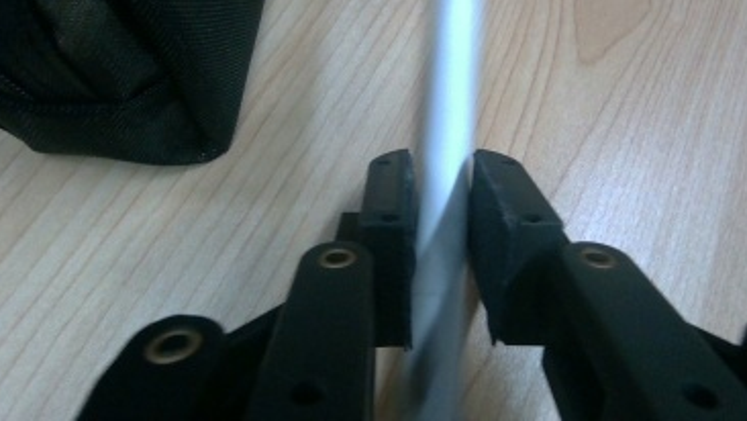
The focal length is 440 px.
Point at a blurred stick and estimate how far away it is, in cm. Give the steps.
Position in the image: (450, 123)
Edges: (418, 173), (467, 176)
Apparent size = √((467 − 418)² + (176 − 173)²) = 49 px
Actual size ≈ 1.1 cm
Distance from the camera = focal length × actual size ÷ apparent size = 440 × 1.1 ÷ 49 = 9.9 cm
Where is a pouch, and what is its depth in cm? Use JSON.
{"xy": [111, 31], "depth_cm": 7.4}
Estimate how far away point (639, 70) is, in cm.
13.2
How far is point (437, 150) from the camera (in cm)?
10.1
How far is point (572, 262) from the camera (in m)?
0.069
